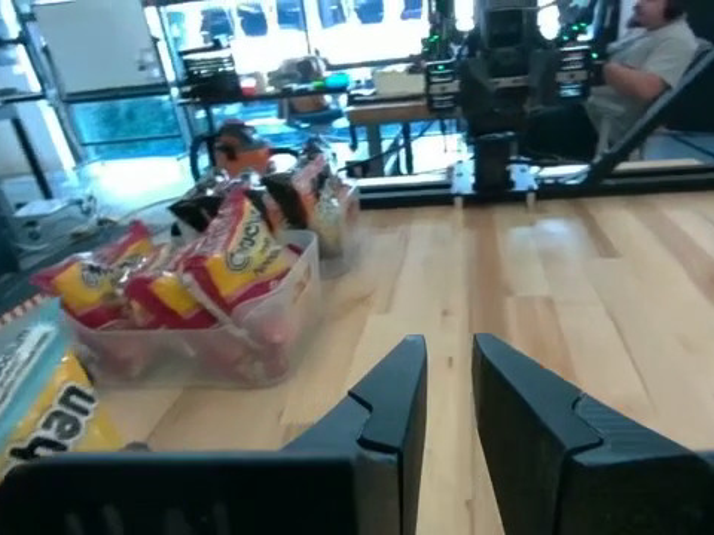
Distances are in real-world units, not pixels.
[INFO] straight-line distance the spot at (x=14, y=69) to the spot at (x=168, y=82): 123 centimeters.
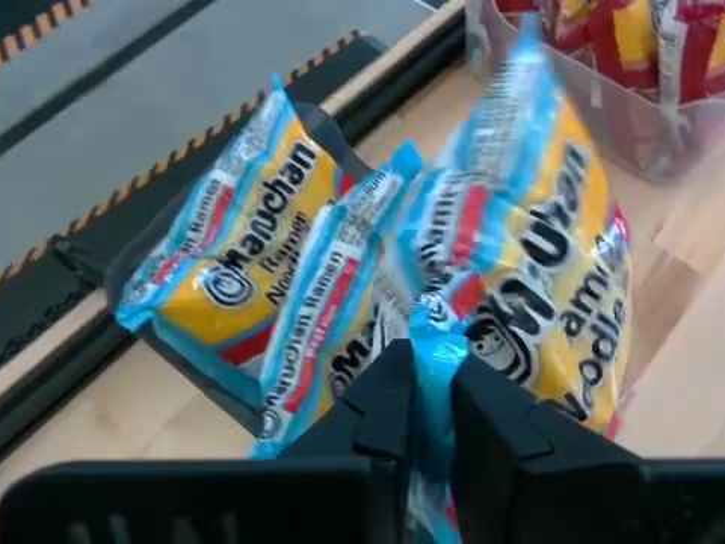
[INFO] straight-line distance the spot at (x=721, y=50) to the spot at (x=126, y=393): 36 centimeters.
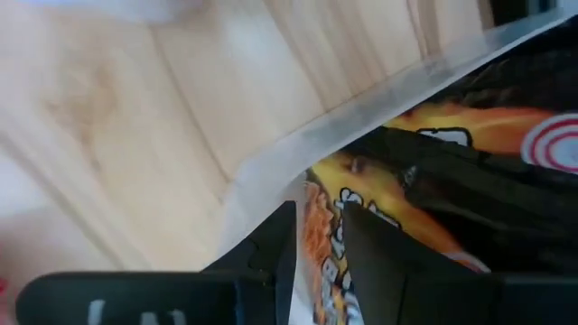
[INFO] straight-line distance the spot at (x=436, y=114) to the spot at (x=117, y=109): 13 centimeters.
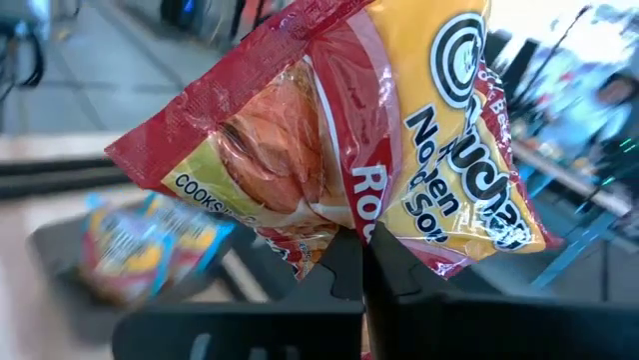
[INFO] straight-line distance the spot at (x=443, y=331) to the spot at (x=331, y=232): 6 centimeters.
